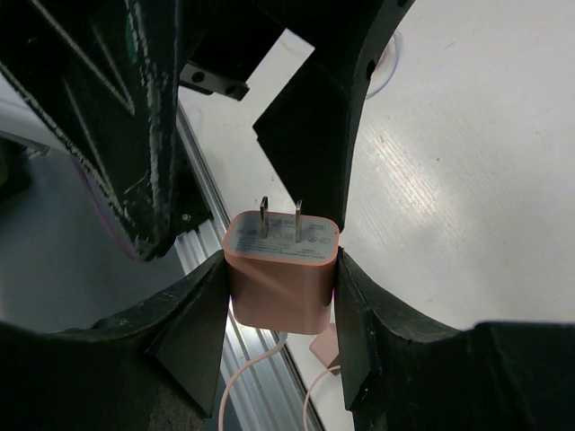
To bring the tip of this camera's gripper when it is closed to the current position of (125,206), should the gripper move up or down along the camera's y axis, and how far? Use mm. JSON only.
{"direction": "up", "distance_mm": 20}

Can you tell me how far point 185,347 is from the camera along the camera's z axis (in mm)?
84

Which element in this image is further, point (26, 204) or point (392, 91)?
point (26, 204)

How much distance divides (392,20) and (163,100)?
0.117m

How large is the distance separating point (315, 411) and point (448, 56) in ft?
1.584

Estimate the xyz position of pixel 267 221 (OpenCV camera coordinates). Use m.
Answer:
(-0.010, 0.003, 0.130)

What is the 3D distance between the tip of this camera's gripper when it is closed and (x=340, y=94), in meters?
0.074

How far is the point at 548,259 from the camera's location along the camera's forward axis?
0.371 m

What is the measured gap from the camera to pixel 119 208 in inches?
3.73

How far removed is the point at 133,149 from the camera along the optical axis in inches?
3.52

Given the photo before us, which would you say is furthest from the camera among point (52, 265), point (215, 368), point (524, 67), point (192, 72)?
point (52, 265)

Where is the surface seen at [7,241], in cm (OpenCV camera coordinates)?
(-57.2, 5.5, 69.6)

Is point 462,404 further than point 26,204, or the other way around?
point 26,204

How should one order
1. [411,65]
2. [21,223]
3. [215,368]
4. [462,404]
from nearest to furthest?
[462,404] < [215,368] < [411,65] < [21,223]

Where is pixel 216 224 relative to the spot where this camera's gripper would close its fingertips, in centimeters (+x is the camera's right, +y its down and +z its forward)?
(-11.2, -0.2, 37.9)

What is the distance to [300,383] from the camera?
436mm

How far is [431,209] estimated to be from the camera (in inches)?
16.75

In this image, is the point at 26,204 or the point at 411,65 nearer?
the point at 411,65

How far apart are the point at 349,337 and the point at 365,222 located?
36.5 centimetres

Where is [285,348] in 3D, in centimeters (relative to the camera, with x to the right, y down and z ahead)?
(-1.2, 17.4, 45.2)

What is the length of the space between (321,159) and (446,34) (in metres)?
0.427

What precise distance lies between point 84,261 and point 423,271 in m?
0.554

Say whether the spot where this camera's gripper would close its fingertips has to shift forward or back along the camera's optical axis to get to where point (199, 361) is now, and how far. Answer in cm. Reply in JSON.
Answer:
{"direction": "back", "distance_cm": 5.3}

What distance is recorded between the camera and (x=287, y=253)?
0.399 ft

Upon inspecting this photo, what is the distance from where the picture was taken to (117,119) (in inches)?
3.68

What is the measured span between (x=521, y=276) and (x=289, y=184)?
13.05 inches

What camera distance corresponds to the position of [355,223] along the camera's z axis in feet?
1.497
